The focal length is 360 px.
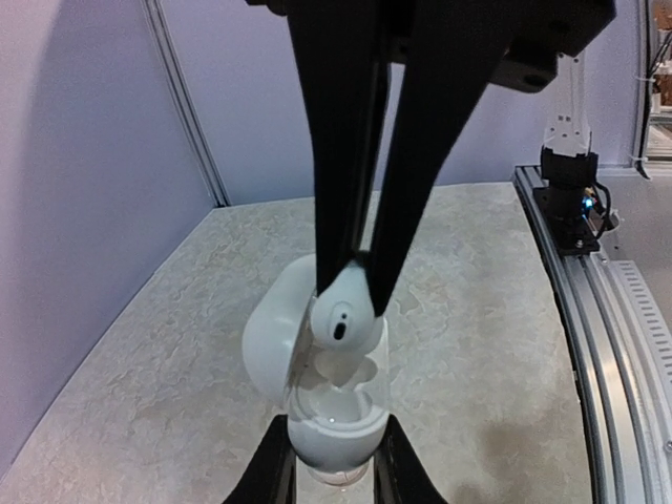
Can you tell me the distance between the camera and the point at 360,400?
0.079 meters

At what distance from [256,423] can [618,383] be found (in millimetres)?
387

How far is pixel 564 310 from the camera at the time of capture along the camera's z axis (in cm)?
38.0

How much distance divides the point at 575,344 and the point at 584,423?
0.323 feet

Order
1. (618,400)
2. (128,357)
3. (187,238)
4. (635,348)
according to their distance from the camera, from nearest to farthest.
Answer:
(618,400) < (635,348) < (128,357) < (187,238)

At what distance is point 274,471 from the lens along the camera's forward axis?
6.6 centimetres

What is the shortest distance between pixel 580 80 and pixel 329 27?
41.4 cm

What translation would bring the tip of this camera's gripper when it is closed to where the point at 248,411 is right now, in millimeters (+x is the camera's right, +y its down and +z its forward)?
(-95, 131, 271)

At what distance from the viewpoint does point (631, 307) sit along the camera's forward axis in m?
0.331

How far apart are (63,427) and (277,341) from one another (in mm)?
539

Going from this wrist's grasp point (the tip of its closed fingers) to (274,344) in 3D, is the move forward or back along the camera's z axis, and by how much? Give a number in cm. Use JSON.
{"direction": "back", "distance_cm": 1.7}

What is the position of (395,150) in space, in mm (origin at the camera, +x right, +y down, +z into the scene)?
(11, -17, 60)

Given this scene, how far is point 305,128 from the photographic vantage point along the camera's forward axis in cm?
76.3

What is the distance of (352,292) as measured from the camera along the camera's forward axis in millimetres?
69

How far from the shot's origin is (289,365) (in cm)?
7.3

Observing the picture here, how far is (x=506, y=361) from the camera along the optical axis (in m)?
0.337

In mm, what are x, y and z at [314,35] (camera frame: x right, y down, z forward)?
(-3, -36, 53)

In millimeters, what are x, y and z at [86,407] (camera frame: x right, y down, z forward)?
(-359, 234, 398)

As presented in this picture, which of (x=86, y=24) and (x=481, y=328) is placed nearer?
(x=481, y=328)

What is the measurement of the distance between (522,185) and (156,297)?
0.725 metres

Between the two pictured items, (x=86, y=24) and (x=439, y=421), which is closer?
(x=439, y=421)

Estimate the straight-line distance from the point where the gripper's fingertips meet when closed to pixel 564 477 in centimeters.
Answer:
27.5

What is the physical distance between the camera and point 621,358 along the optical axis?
286 millimetres

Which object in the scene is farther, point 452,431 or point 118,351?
point 118,351

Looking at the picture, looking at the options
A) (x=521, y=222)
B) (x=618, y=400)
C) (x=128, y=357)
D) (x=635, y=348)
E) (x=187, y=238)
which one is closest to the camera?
(x=618, y=400)

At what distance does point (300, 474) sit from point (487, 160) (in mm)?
674

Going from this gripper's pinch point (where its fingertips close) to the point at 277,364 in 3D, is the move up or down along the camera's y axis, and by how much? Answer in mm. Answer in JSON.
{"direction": "up", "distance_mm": 27}
